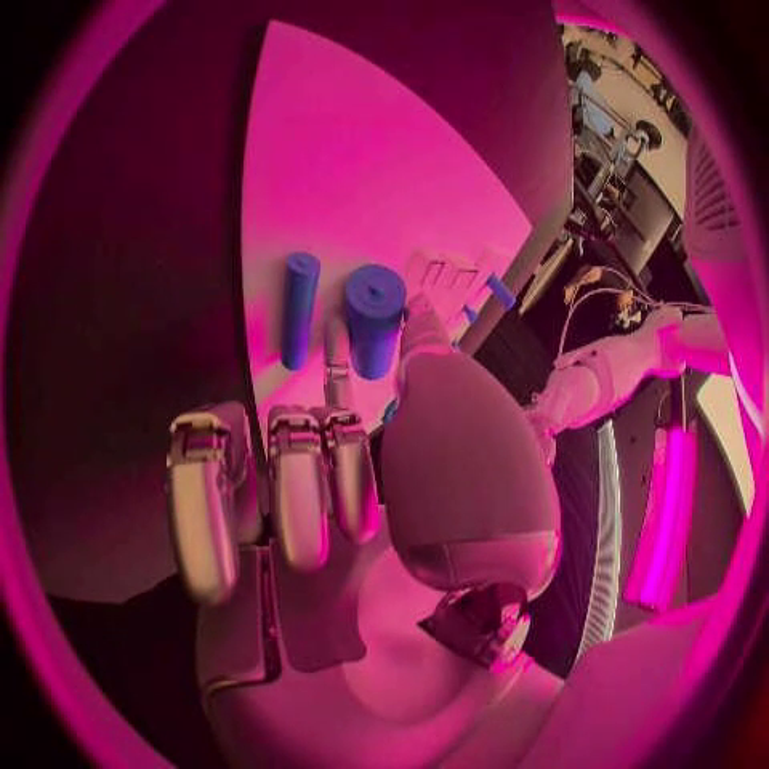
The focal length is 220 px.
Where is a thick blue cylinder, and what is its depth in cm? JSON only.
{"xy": [303, 271], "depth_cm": 7.9}
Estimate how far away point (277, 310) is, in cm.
10.0
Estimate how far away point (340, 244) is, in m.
0.099
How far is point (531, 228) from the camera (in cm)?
26.4
